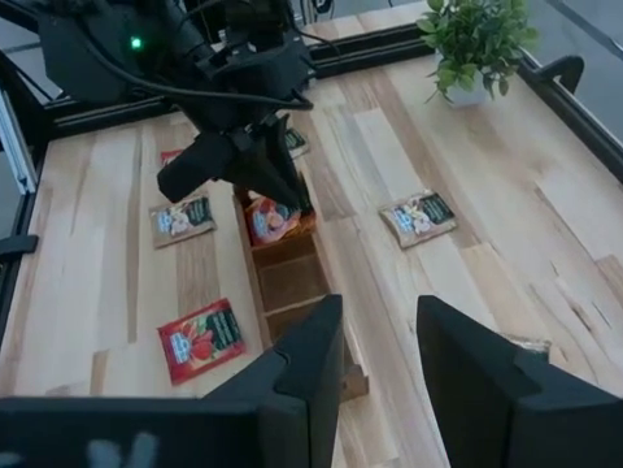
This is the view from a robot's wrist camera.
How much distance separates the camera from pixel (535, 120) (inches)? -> About 22.1 inches.
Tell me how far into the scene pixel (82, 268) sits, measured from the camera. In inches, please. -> About 20.0 inches.
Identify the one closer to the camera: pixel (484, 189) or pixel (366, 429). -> Pixel (366, 429).
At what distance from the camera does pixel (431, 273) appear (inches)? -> About 17.5 inches.
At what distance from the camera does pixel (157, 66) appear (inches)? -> About 12.6 inches.
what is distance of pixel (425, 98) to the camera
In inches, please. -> About 24.4 inches.
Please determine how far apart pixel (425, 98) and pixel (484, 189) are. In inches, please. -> About 7.6 inches.
